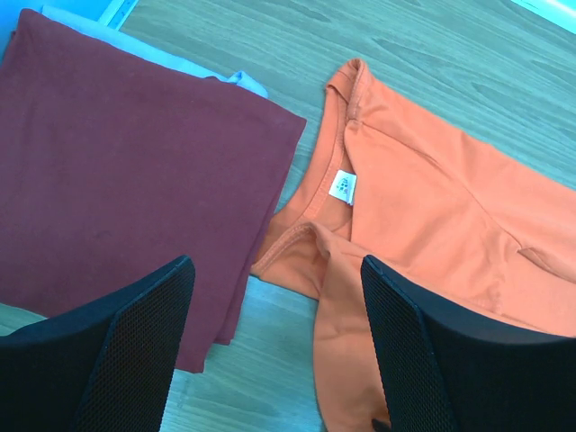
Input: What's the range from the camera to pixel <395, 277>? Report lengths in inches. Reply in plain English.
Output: From where the picture was taken, pixel <395, 277> is about 5 inches away.
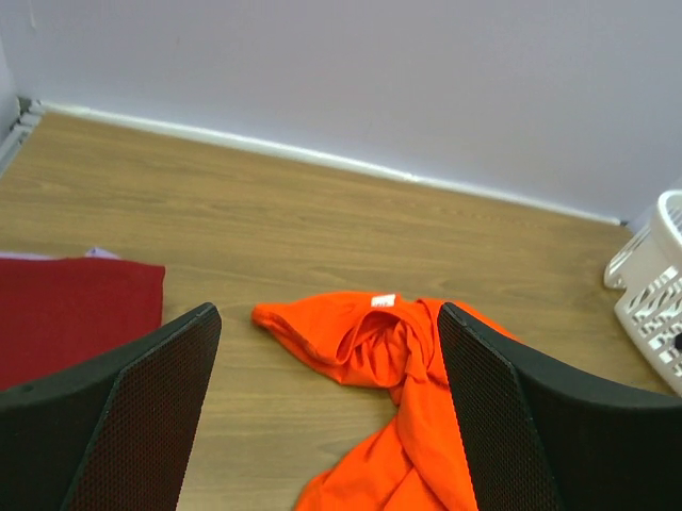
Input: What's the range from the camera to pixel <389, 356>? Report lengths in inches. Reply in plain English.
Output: From where the picture was taken, pixel <389, 356> is about 17 inches away.
